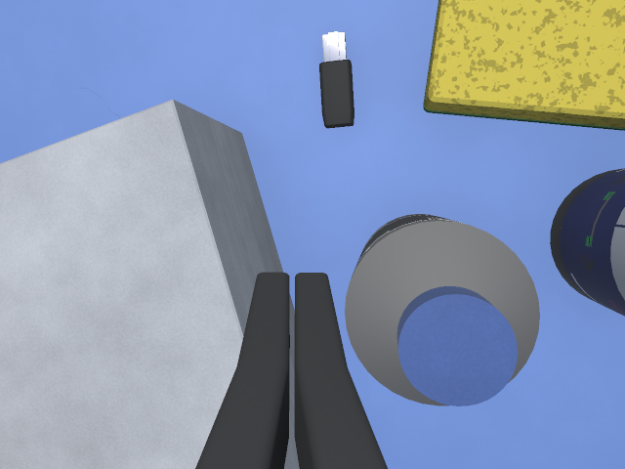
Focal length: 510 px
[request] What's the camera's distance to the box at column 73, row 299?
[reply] Approximately 20.1 centimetres
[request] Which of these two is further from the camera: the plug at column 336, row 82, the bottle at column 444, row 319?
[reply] The plug
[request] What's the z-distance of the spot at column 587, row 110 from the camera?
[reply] Approximately 23.4 centimetres
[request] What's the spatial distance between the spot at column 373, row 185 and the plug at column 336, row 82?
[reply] Approximately 5.8 centimetres
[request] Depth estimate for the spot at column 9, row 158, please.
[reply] Approximately 30.9 centimetres
